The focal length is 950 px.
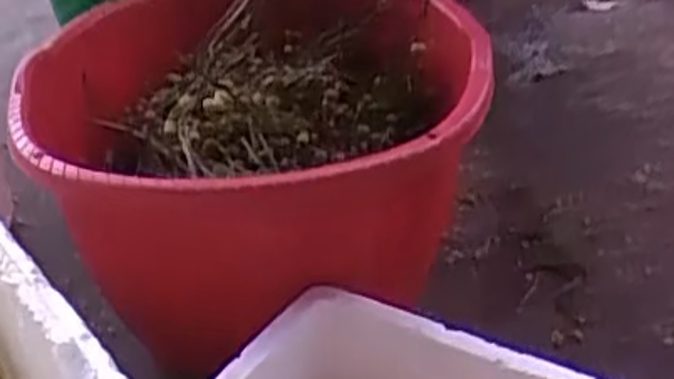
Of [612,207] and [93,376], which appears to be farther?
[612,207]

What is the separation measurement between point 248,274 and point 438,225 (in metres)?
0.211

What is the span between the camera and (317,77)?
1.110 metres

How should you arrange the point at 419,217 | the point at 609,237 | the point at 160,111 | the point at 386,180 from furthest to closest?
the point at 609,237, the point at 160,111, the point at 419,217, the point at 386,180

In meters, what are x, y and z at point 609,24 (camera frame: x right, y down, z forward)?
(0.518, -0.314, 1.863)

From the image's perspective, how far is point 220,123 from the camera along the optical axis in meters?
1.056

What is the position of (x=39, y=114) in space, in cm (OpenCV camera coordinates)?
(-33.8, -8.5, 106.6)

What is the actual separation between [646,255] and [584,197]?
0.133 meters

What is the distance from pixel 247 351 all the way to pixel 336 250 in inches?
8.95

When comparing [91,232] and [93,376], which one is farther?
[91,232]

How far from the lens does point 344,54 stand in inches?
43.97

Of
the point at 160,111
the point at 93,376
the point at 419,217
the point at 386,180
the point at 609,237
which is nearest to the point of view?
the point at 93,376

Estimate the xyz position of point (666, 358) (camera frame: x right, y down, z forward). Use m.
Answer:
(0.357, 0.183, 1.053)

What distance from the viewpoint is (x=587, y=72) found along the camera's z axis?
1709 mm

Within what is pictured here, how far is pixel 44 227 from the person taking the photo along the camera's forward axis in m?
1.331

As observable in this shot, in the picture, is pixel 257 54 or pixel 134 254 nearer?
pixel 134 254

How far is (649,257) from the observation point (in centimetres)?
118.6

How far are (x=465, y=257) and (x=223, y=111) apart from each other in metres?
0.355

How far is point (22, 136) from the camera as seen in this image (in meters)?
0.885

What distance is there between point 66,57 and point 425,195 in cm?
39.7

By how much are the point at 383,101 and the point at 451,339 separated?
405 millimetres

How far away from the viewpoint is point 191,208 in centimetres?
84.5

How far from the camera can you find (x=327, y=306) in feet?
2.757
